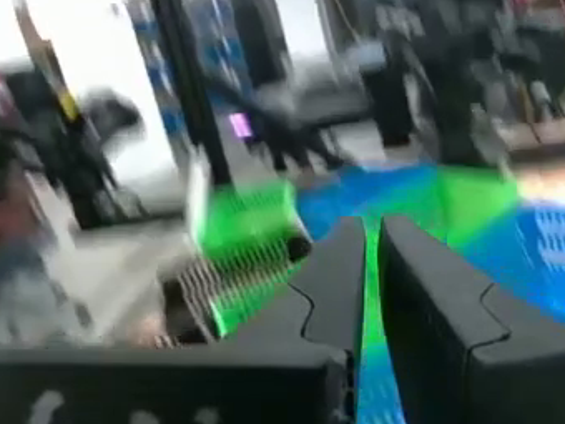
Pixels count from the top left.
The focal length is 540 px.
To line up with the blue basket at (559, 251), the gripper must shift right.
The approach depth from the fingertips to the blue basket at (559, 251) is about 32.1 centimeters.
